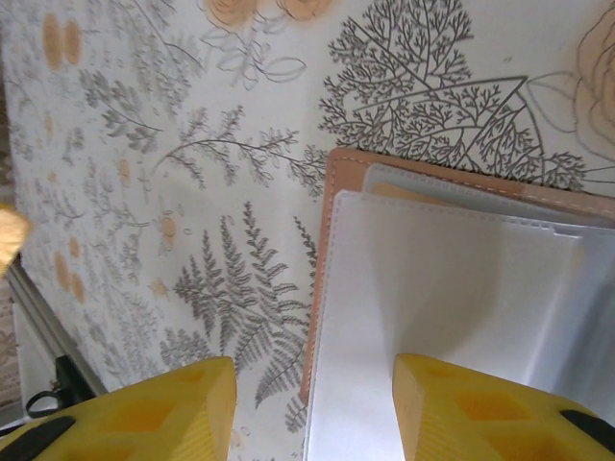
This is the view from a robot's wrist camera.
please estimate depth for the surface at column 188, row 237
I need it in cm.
The camera is 20.1 centimeters from the surface at column 188, row 237.
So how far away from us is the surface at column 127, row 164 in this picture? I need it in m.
Its depth is about 0.234 meters.
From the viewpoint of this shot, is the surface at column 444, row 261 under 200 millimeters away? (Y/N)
Y
